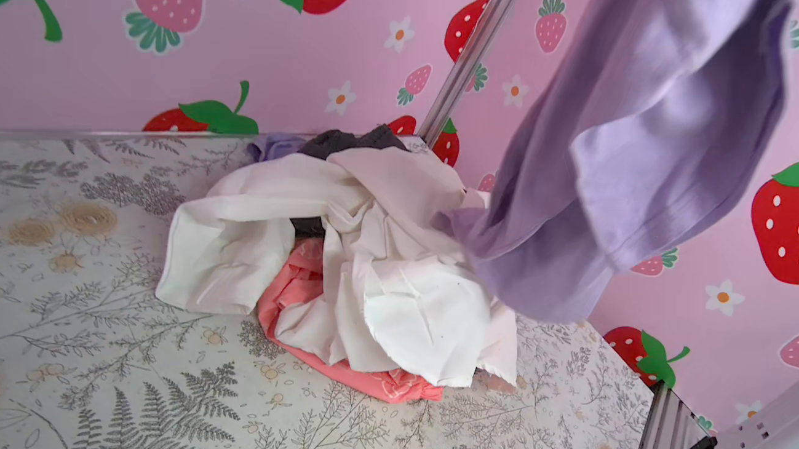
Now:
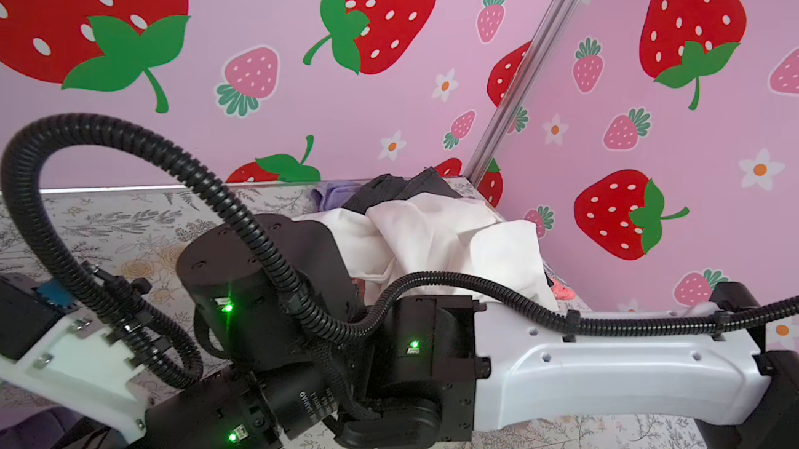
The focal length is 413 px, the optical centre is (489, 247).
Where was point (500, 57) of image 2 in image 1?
[460, 7]
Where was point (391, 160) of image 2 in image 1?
[339, 114]
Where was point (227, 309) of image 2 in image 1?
moved
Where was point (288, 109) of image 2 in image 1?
[217, 48]
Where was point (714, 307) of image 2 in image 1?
moved
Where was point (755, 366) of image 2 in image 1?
moved
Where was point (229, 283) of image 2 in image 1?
moved
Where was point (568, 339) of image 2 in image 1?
moved
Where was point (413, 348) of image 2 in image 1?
moved
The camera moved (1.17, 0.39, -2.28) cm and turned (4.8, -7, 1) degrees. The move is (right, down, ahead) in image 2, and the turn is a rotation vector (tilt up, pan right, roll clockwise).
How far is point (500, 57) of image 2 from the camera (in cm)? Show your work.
Match in image 1: (460, 7)
Lens distortion: small, but non-square pixels can throw off triangulation
Depth by eye: about 81.6 cm
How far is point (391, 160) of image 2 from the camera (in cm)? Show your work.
Match in image 1: (339, 114)
Lens distortion: small, but non-square pixels can throw off triangulation
Depth by eye: about 78.6 cm
